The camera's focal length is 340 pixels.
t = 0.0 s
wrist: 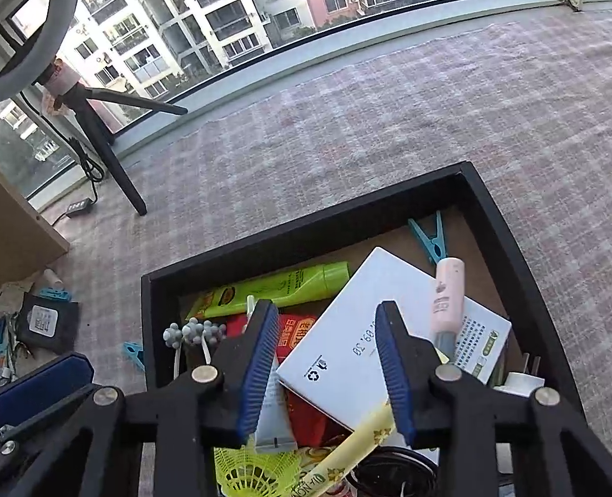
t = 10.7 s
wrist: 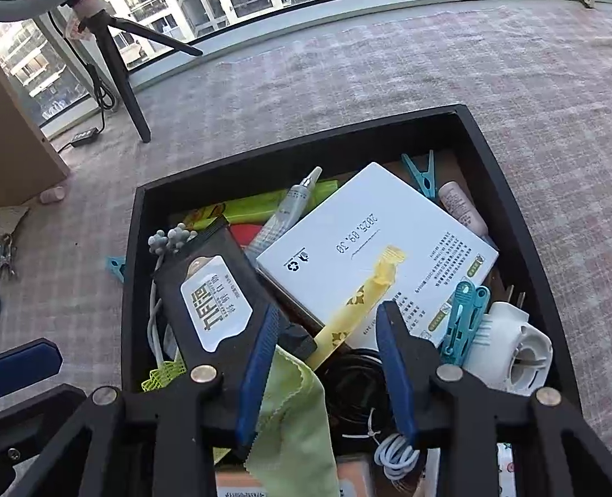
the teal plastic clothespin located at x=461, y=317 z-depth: 19.1 centimetres
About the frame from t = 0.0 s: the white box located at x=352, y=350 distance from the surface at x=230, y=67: 49.9 centimetres
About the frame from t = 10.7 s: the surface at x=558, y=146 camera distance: 28.4 centimetres
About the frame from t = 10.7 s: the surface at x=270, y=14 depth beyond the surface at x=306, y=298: 26.2 centimetres
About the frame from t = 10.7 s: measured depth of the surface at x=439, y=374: 7.6 centimetres
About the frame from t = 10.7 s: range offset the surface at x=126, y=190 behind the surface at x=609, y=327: 19.7 centimetres
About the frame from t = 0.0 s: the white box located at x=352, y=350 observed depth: 22.3 centimetres
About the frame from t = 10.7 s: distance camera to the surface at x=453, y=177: 29.5 centimetres
